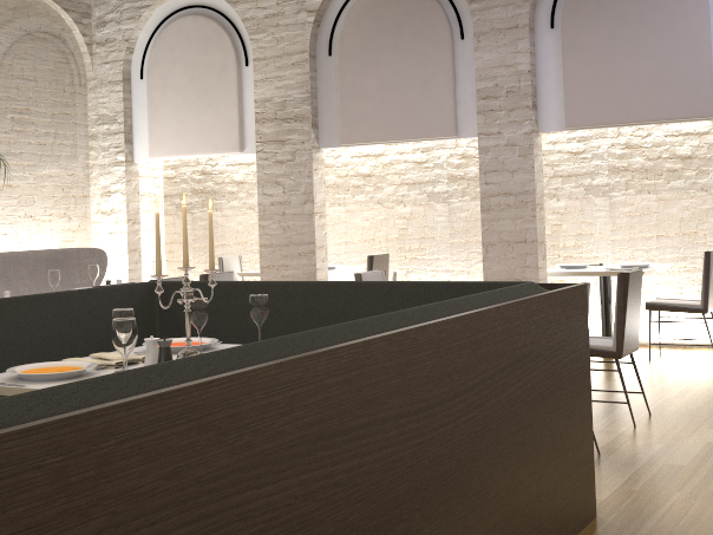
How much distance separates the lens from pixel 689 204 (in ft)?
31.1

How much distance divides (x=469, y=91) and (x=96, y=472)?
24.6 feet

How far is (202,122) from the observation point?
10.3m

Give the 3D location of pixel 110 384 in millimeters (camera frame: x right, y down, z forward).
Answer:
(-494, 233, 2104)

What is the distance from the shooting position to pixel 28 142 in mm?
9888

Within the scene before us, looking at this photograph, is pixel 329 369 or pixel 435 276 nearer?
pixel 329 369

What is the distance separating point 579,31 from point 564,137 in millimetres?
1702

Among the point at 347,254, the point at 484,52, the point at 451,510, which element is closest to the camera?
the point at 451,510

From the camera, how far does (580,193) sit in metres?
9.96

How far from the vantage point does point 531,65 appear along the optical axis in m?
8.59

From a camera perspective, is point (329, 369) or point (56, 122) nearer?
point (329, 369)

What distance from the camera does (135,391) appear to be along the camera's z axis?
2130 millimetres

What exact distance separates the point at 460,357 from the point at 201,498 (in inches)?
52.6

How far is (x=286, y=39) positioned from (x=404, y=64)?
4.02ft

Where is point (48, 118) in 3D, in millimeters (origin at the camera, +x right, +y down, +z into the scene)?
(-3022, -1458, 10114)

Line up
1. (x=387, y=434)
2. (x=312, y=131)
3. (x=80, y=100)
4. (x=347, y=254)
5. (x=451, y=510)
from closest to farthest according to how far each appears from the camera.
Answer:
(x=387, y=434)
(x=451, y=510)
(x=312, y=131)
(x=80, y=100)
(x=347, y=254)

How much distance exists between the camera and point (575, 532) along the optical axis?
4263 millimetres

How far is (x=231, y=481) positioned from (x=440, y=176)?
28.2 ft

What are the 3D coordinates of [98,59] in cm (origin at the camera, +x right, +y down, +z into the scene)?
(-269, -217, 1072)

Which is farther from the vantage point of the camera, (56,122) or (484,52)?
(56,122)

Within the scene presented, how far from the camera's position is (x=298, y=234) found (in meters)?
9.74

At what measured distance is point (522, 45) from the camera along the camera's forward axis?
338 inches

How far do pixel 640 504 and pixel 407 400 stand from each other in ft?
7.06
